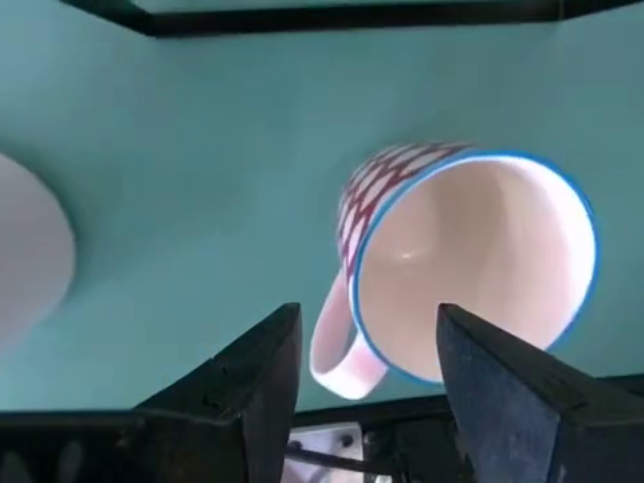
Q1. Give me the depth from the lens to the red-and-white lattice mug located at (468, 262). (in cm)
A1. Looks like 20.0 centimeters.

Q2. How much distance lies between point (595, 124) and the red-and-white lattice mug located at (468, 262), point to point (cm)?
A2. Roughly 11.2 centimeters.

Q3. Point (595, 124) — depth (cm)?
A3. Estimated at 23.1 centimeters.

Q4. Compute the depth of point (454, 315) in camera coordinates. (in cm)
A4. Looks like 9.5 centimeters.

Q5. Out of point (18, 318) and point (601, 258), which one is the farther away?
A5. That's point (601, 258).

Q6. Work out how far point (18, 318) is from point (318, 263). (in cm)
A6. Just about 13.9 centimeters.

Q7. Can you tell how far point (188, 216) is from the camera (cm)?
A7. Looks like 22.7 centimeters.

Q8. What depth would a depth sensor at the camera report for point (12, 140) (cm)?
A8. About 20.8 centimeters from the camera.

